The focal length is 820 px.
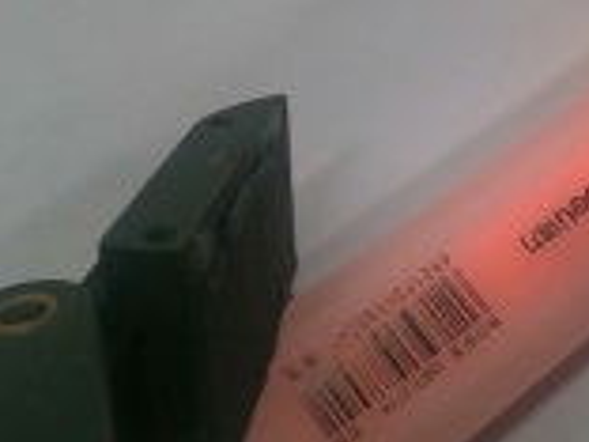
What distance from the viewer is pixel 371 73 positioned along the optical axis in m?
0.12

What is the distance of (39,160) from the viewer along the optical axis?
0.12m

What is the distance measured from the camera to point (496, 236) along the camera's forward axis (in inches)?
3.78

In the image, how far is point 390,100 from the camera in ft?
0.40

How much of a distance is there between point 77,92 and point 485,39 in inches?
2.43

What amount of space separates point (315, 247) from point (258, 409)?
0.097ft

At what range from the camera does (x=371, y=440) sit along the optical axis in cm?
9.1

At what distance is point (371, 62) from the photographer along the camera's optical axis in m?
0.12

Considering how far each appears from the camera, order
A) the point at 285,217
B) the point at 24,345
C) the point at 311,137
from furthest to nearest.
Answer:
the point at 311,137 → the point at 285,217 → the point at 24,345

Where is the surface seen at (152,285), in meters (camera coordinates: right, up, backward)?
(-0.011, -0.005, -0.068)

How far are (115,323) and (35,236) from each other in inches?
2.13

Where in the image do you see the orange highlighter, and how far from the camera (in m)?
[579, 202], 0.096 m

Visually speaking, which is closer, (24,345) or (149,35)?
(24,345)

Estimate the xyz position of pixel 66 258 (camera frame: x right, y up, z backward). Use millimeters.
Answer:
(-30, -5, -118)

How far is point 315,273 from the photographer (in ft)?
0.37

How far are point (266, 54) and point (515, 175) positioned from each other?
0.151ft

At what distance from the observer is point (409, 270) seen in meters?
0.10

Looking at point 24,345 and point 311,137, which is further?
point 311,137
